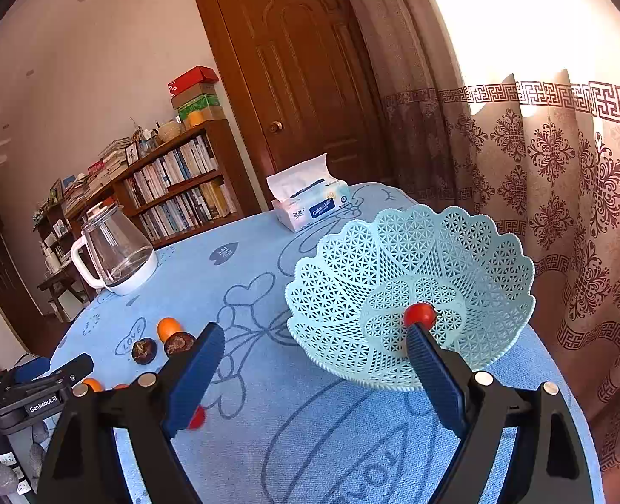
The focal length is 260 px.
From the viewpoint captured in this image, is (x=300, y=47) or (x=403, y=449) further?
(x=300, y=47)

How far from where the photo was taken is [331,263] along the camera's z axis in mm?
278

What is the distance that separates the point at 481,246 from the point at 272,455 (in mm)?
264

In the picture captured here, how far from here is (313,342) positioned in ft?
0.629

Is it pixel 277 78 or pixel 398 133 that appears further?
pixel 277 78

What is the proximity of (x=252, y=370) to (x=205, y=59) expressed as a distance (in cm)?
158.2

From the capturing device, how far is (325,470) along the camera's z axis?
13.1 centimetres

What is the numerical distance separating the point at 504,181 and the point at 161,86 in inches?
68.67

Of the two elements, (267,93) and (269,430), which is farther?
(267,93)

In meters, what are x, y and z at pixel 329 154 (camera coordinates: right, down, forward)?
(0.103, -0.529, 1.352)

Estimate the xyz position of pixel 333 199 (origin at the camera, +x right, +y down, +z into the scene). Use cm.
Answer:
(4.2, -9.4, 46.1)

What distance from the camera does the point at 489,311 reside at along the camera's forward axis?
179 millimetres

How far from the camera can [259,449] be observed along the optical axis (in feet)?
0.514

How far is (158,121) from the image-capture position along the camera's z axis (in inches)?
49.04

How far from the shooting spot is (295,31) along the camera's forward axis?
1.015 meters

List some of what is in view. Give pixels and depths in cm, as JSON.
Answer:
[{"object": "red tomato", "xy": [419, 313], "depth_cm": 19.3}, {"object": "light-blue lattice basket", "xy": [465, 250], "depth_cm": 23.8}]

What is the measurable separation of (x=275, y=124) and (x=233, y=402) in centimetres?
138.1

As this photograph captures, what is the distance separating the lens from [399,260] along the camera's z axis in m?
0.282
